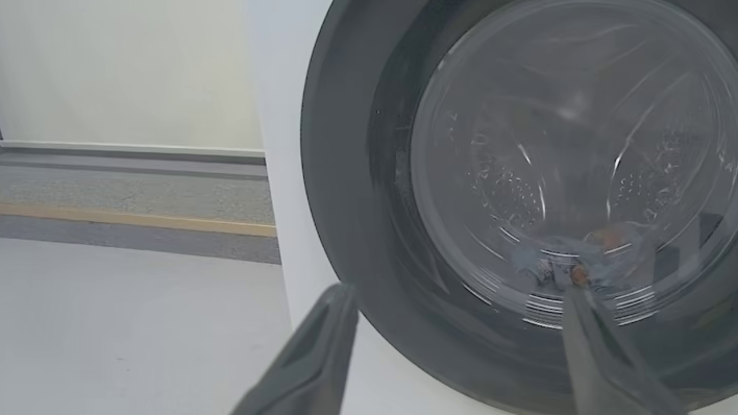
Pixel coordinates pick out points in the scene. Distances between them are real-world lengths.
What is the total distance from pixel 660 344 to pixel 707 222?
12.1cm

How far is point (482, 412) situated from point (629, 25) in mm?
427

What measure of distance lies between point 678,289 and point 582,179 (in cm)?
14.2

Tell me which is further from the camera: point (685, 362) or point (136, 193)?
point (136, 193)

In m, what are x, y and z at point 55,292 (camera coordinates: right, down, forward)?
(-0.785, 0.221, 1.462)

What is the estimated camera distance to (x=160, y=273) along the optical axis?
1.506m

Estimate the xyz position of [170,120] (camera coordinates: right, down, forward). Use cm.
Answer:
(-64.8, -28.5, 190.1)

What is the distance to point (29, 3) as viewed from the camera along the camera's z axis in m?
1.898

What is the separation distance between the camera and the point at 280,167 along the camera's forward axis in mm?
539

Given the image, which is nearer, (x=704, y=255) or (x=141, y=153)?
(x=704, y=255)

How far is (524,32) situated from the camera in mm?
419

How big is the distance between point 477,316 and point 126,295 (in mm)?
1147

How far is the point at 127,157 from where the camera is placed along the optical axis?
2.021 meters

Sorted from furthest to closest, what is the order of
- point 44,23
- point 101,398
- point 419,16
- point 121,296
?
1. point 44,23
2. point 121,296
3. point 101,398
4. point 419,16

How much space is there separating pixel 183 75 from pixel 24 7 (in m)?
0.583

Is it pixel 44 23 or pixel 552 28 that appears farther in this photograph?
pixel 44 23

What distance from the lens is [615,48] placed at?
39.6 centimetres

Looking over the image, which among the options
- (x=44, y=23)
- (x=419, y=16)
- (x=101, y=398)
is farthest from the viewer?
(x=44, y=23)

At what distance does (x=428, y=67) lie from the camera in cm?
45.4

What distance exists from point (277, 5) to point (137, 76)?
5.175ft

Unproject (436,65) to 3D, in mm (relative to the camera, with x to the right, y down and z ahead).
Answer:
(59, -123, 453)

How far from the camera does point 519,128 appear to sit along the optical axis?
45.8 centimetres

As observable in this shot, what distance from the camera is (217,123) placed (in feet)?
6.025
